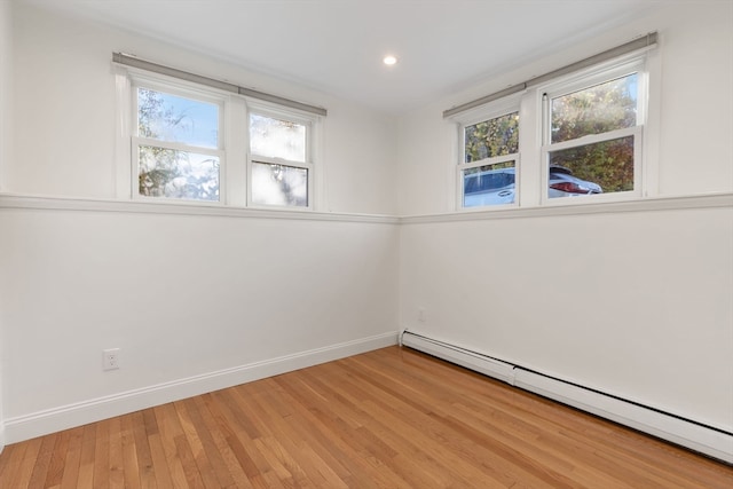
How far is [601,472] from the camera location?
5.21ft

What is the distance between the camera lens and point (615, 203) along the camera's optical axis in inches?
82.5

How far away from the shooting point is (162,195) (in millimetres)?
2541

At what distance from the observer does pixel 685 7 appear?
2.02 m

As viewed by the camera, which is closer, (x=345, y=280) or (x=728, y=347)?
(x=728, y=347)

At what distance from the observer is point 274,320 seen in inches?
110

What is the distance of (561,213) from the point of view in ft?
7.76

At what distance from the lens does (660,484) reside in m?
1.51

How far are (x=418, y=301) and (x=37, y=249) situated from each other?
2870 millimetres

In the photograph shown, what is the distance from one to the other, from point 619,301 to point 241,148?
2928mm

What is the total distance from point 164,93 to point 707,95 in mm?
3522

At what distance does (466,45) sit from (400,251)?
1946 mm

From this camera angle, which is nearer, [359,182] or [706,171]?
[706,171]

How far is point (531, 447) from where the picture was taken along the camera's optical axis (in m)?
1.78

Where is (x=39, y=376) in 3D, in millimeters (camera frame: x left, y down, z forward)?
(1835, 739, 1927)

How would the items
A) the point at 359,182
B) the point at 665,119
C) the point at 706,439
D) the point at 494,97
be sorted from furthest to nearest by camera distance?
the point at 359,182 > the point at 494,97 > the point at 665,119 > the point at 706,439

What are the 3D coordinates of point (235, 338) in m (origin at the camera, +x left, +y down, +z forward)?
(0.99, 0.71, 2.60)

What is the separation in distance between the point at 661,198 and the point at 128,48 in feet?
11.4

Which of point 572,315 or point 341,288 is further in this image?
point 341,288

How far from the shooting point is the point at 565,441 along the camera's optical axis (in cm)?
183

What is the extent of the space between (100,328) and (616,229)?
3.22 m

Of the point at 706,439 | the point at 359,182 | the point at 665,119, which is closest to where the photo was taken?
the point at 706,439

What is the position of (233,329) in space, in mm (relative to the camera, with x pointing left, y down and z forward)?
(1007, 639, 2590)
